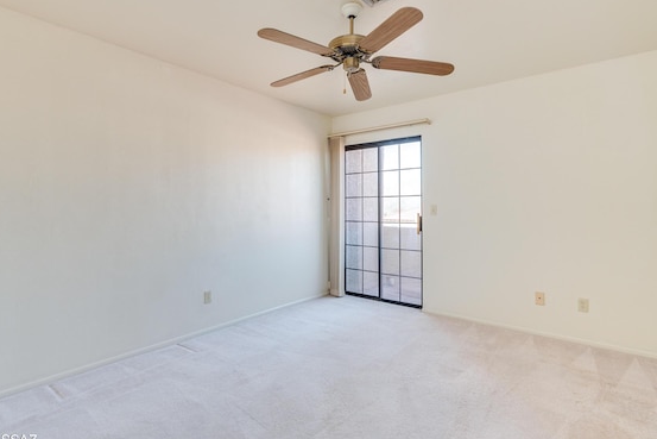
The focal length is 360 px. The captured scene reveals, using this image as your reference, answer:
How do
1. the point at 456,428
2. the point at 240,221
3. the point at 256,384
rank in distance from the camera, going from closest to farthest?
the point at 456,428 < the point at 256,384 < the point at 240,221

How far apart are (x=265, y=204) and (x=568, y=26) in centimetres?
309

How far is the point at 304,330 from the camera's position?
3.55 m

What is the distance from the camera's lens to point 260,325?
3.67 m

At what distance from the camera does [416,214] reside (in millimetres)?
4362

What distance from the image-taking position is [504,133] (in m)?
3.67

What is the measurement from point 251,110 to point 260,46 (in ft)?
3.78

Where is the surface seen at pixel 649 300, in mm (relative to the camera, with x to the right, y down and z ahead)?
(2621, 657, 3051)

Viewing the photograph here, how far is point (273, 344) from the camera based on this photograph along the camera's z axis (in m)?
3.18

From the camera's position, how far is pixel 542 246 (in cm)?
351

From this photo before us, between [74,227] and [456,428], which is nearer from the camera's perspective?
[456,428]

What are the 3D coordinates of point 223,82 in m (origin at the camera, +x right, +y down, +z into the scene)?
(-1.07, -1.40, 3.56)

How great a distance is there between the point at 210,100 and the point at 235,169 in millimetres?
724

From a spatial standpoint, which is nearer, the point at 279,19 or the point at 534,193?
the point at 279,19

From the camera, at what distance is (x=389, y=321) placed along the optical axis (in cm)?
383

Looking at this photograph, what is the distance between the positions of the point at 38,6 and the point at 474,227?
4.10 meters

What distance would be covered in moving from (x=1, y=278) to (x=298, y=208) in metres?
2.91

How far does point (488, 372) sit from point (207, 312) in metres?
2.48

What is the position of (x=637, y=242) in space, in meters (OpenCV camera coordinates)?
(2.56, 0.18, 3.08)

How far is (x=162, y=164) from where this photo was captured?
308cm

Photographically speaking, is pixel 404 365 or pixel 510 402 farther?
pixel 404 365

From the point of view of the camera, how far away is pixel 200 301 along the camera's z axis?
3.39 meters

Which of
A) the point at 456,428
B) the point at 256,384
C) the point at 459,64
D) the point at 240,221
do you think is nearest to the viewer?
the point at 456,428
